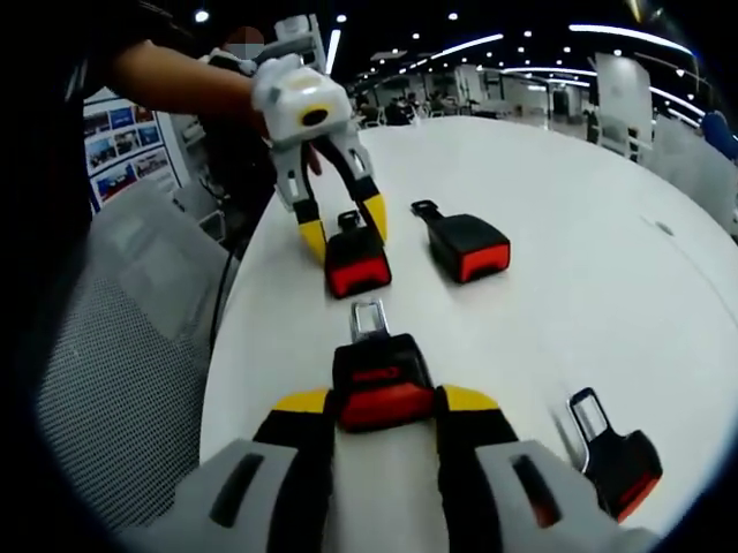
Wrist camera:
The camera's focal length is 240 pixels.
camera distance difference the spot at pixel x=354, y=143 vs the spot at pixel x=206, y=432: 4 inches
